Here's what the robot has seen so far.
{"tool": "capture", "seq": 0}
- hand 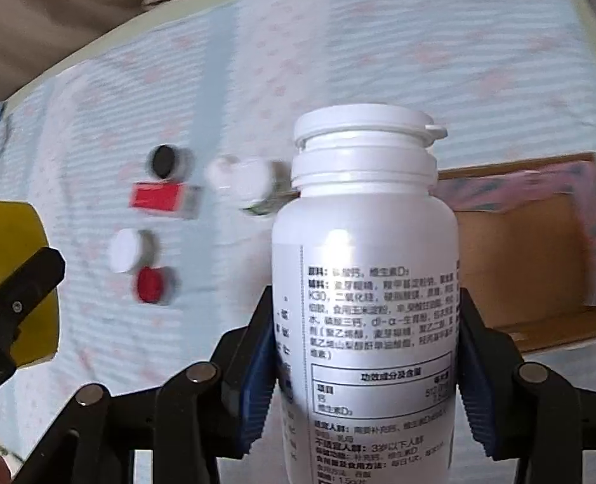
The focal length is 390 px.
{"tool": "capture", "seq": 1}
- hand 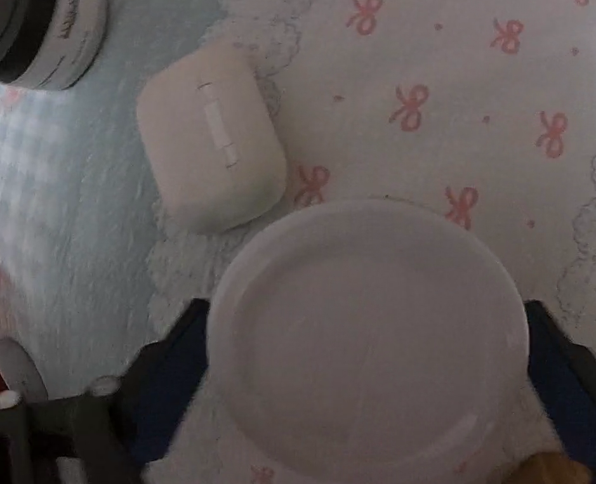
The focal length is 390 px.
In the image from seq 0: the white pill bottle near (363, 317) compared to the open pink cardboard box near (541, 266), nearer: the white pill bottle
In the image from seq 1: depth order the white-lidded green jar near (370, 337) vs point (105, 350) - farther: point (105, 350)
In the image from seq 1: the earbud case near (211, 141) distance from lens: 11 centimeters
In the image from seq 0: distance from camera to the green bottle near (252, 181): 47 centimeters
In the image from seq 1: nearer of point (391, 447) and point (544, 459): point (391, 447)
